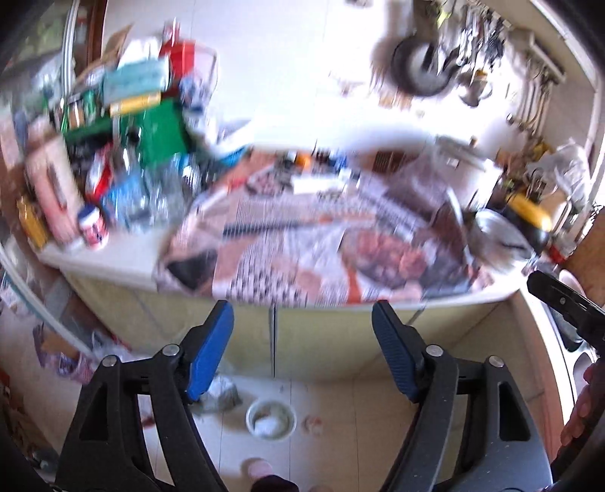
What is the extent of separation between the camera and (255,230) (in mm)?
472

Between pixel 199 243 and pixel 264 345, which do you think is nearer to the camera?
pixel 199 243

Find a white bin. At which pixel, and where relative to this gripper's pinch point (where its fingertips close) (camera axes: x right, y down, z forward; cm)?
[270,416], offset (-12.5, 62.4, 58.0)

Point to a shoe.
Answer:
(258, 467)

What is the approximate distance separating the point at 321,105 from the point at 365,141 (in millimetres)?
201

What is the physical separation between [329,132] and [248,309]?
609 mm

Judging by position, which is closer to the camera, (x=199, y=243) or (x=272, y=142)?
(x=199, y=243)

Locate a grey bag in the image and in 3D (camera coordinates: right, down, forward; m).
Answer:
[223,393], at (-0.338, 0.633, 0.802)

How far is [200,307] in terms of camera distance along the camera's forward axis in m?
0.450

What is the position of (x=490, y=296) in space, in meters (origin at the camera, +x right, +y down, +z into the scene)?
(0.461, 0.129, 0.425)

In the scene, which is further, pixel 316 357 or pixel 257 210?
pixel 316 357

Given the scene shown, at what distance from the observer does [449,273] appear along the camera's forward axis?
434 mm

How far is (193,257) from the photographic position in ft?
1.311

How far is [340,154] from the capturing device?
0.739 metres

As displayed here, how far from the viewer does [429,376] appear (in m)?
0.062

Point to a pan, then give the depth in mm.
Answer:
(419,69), 487 mm

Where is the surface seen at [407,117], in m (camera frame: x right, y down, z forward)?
(0.367, -0.444, 0.668)

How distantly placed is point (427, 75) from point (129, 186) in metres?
0.857

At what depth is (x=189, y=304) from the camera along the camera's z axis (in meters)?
0.441

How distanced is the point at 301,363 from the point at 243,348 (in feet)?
0.690

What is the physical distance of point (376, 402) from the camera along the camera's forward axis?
2.795 feet
